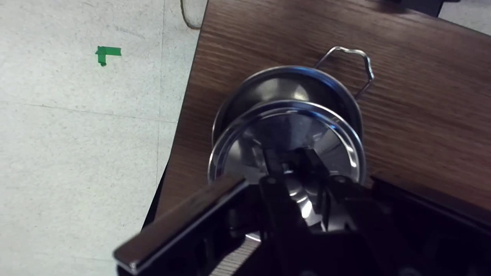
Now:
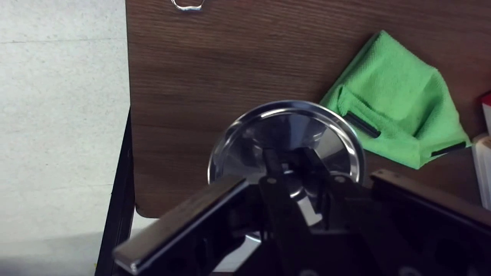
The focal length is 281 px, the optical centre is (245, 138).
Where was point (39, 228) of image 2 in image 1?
out of view
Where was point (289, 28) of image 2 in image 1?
hidden
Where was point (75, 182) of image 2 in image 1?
[58, 250]
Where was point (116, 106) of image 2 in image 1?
[123, 180]
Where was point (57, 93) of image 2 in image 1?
[68, 158]
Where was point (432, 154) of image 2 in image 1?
out of view
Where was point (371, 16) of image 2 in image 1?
hidden
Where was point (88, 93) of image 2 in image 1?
[99, 163]
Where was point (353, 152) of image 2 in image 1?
moved
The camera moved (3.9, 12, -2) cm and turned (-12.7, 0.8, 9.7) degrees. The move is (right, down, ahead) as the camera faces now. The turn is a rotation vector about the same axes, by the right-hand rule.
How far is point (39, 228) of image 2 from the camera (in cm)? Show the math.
In image 1: out of view, so can't triangulate
Depth ~ 135.1 cm
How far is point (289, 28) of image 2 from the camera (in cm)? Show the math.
In image 1: hidden, so can't triangulate
Depth ~ 27.0 cm
